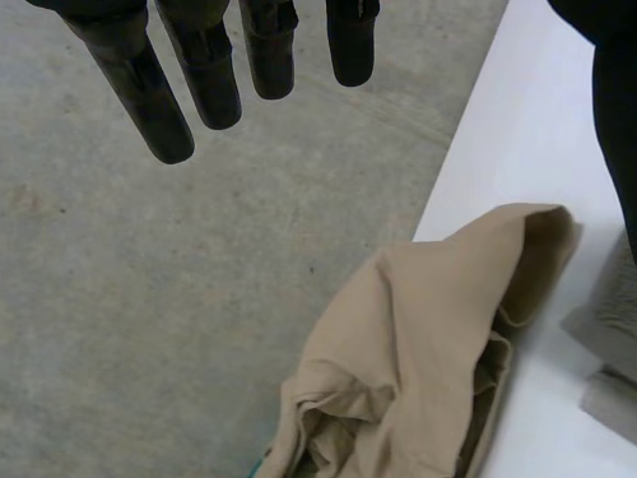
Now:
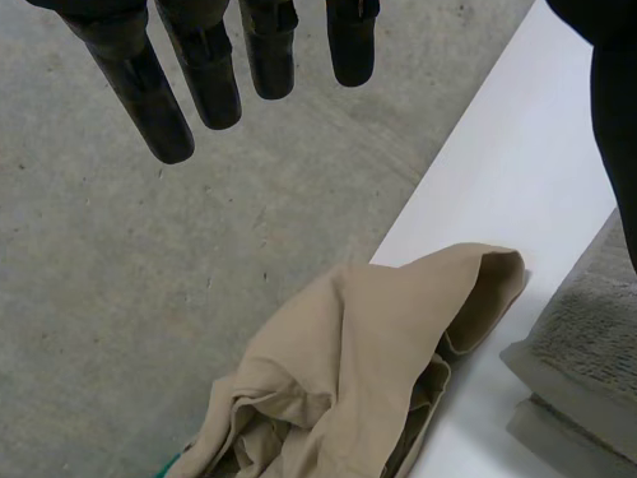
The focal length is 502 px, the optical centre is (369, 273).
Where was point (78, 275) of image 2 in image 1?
[135, 304]
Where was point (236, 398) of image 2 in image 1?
[299, 404]
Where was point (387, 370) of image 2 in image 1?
[444, 356]
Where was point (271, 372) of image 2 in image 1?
[329, 373]
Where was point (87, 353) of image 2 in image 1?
[159, 376]
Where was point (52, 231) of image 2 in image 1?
[103, 266]
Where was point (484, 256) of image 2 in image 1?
[527, 218]
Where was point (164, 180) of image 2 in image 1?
[195, 195]
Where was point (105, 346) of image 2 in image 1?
[173, 366]
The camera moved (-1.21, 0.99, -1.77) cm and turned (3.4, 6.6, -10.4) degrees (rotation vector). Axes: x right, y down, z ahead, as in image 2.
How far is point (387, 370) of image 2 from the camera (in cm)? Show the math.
Same point in image 1: (444, 356)
Lens distortion: small
Without the rotation = (444, 356) rotated by (-3.4, -6.6, 10.4) degrees = (368, 393)
Disparity in y = 393 - 370 = 23 px
Pixels from centre = 393 - 273 = 120 px
Depth = (focal length * move down - pixels from centre * move ahead) / disparity = (502 * 0.99 - 120 * (-1.77)) / 23 = (496.98 - (-212.4)) / 23 = 709.38 / 23 = 30.8 cm
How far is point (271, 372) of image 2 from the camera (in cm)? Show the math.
Same point in image 1: (329, 373)
Lens distortion: small
Without the rotation = (329, 373) rotated by (-3.4, -6.6, 10.4) degrees = (249, 392)
Disparity in x = 249 - 271 = -22 px
Pixels from centre = 249 - 369 = -120 px
Depth = (focal length * move right - pixels from centre * move ahead) / disparity = (502 * (-1.21) - (-120) * (-1.77)) / (-22) = (-607.42 - 212.4) / (-22) = -819.82 / (-22) = 37.3 cm
